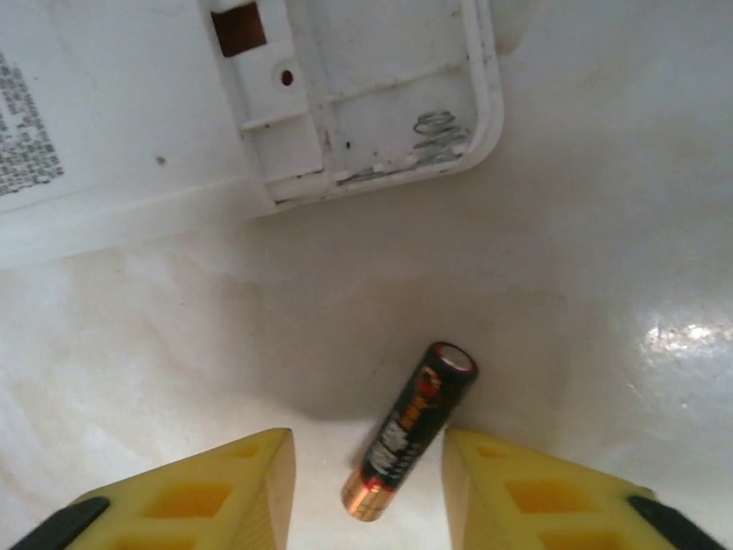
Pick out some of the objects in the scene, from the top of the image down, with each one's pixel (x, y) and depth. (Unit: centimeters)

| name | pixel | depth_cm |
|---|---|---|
| white plastic device | [121, 120] | 7.1 |
| black and copper battery | [444, 372] | 8.2 |

